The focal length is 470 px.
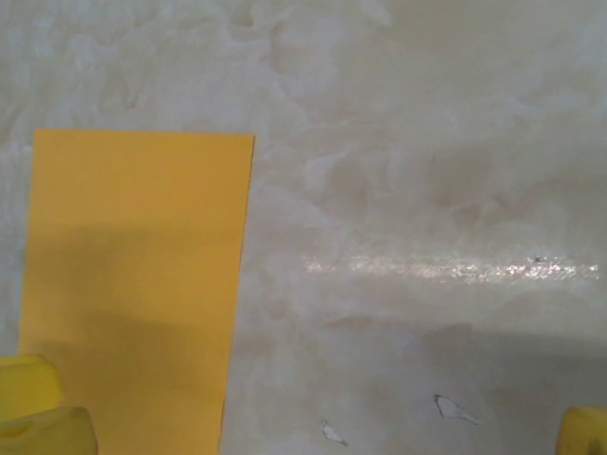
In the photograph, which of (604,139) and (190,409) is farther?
(190,409)

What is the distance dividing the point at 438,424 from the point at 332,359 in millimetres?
47

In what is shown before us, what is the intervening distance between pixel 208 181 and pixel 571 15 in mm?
161

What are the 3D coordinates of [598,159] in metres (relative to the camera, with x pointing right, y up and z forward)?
(0.088, 0.020, 0.138)

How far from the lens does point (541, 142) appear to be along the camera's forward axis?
0.482 feet

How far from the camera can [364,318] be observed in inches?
7.09

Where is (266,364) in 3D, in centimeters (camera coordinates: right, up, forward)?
(-1.6, -6.1, 20.7)

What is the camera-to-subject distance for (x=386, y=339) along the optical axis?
17.4 cm

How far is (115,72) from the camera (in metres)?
0.276

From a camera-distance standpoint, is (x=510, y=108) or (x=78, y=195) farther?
(x=78, y=195)

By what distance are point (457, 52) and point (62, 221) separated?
0.836 ft

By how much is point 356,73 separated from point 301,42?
0.105 ft

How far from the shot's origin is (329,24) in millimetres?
194

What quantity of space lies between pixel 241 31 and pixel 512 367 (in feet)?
0.595

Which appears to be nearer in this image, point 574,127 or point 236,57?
point 574,127

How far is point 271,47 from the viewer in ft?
0.692

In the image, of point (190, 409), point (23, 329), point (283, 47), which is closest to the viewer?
point (283, 47)

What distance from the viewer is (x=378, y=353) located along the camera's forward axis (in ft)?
0.577

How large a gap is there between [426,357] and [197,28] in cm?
18.8

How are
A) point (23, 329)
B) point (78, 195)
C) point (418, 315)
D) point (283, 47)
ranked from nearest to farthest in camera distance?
point (418, 315)
point (283, 47)
point (78, 195)
point (23, 329)

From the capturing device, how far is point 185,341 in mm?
237

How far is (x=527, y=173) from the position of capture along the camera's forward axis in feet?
0.488

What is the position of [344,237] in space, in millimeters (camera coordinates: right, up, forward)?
(16, -4, 187)
